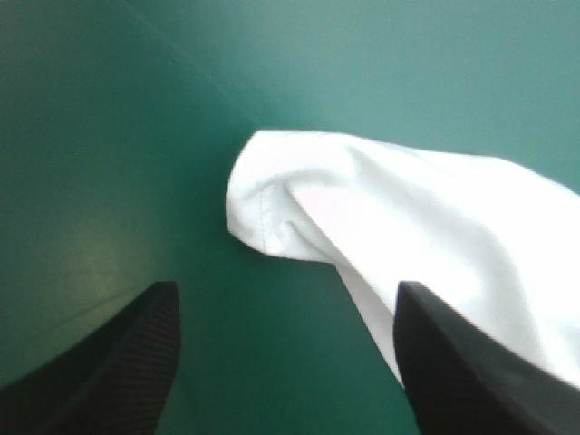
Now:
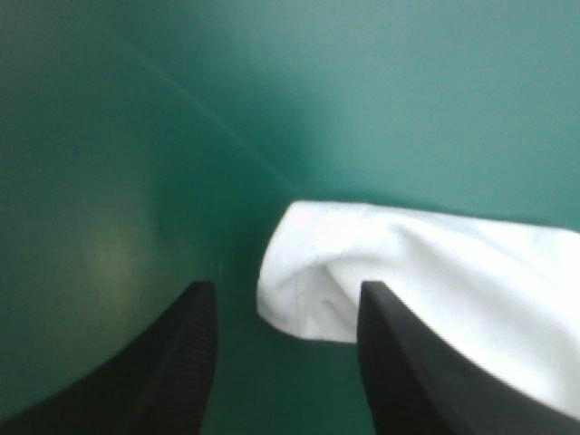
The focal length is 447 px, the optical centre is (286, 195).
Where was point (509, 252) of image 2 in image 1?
[446, 174]
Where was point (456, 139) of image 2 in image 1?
[399, 72]
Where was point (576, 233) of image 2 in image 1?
[504, 157]
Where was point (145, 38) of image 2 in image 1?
out of view
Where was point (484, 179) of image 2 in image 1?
[424, 109]
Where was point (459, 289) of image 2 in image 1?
[402, 207]
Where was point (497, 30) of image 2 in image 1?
out of view
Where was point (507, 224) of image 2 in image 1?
[443, 149]
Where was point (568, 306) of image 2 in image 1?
[498, 223]
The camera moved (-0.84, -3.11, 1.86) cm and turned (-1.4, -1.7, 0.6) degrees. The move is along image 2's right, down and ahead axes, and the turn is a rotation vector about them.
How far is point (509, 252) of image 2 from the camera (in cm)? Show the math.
In image 1: (446, 174)
Lens distortion: small
Without the rotation = (446, 174) rotated by (1.4, 1.7, -0.6) degrees = (461, 161)
Parallax in y = 161 - 252 = -91 px
Pixels from centre = 161 - 195 = -34 px
Depth = (focal length * move down - pixels from centre * move ahead) / parallax = (447 * (-3.11) - (-34) * 1.86) / (-91) = (-1390.17 - (-63.24)) / (-91) = -1326.93 / (-91) = 14.6 cm
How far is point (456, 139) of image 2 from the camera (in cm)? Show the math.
In image 1: (399, 72)
Lens distortion: small
Without the rotation = (399, 72) rotated by (1.4, 1.7, -0.6) degrees = (413, 58)
Parallax in y = 58 - 139 = -81 px
Pixels from centre = 58 - 195 = -137 px
Depth = (focal length * move down - pixels from centre * move ahead) / parallax = (447 * (-3.11) - (-137) * 1.86) / (-81) = (-1390.17 - (-254.82)) / (-81) = -1135.35 / (-81) = 14.0 cm
